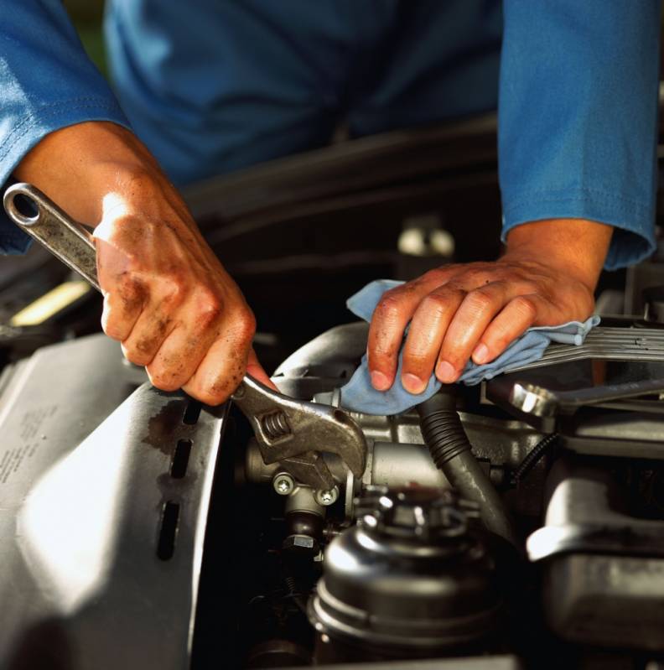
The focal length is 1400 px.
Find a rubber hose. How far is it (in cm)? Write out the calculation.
Pixel: (461, 460)
Opposite edges: (427, 400), (516, 546)
Apparent size = sqrt((516 - 427)^2 + (546 - 400)^2) = 171 px
True size ≈ 10.3 cm
Depth = focal length * true size / apparent size = 1400 * 10.3 / 171 = 84.3 cm
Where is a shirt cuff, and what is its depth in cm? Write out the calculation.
Pixel: (595, 210)
Opposite edges: (503, 199), (654, 234)
Apparent size = sqrt((654 - 503)^2 + (234 - 199)^2) = 155 px
True size ≈ 12.0 cm
Depth = focal length * true size / apparent size = 1400 * 12.0 / 155 = 108.4 cm
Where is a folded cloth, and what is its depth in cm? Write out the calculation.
Pixel: (472, 372)
Opposite edges: (341, 390), (598, 322)
Apparent size = sqrt((598 - 341)^2 + (390 - 322)^2) = 266 px
True size ≈ 17.1 cm
Depth = focal length * true size / apparent size = 1400 * 17.1 / 266 = 90.0 cm
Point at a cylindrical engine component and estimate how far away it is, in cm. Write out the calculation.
Pixel: (404, 582)
Opposite edges: (317, 642), (476, 535)
Apparent size = sqrt((476 - 317)^2 + (642 - 535)^2) = 192 px
True size ≈ 9.9 cm
Depth = focal length * true size / apparent size = 1400 * 9.9 / 192 = 72.2 cm
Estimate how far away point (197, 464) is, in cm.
84.8
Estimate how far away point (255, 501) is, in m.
0.918
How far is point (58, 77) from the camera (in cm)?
100.4
